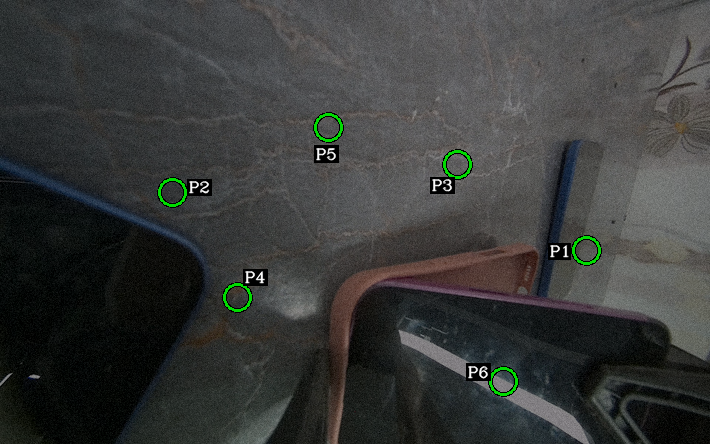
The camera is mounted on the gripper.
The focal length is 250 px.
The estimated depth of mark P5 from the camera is 8.3 cm.
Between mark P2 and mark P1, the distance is 41.2 cm.
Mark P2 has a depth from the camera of 6.2 cm.
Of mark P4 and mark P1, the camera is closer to mark P4.
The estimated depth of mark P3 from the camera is 12.6 cm.
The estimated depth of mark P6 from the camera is 10.3 cm.
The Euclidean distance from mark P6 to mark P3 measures 9.3 cm.
